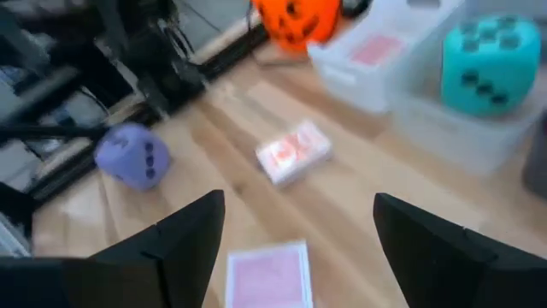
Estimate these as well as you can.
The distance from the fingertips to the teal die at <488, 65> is 29 cm.
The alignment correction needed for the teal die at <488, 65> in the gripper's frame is 21 cm to the right and 4 cm up.
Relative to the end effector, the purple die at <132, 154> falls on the left.
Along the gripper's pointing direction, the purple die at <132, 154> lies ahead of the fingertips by 29 cm.
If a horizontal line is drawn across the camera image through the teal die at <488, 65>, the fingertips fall below it.
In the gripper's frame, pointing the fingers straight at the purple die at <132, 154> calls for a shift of 22 cm to the left and 9 cm down.
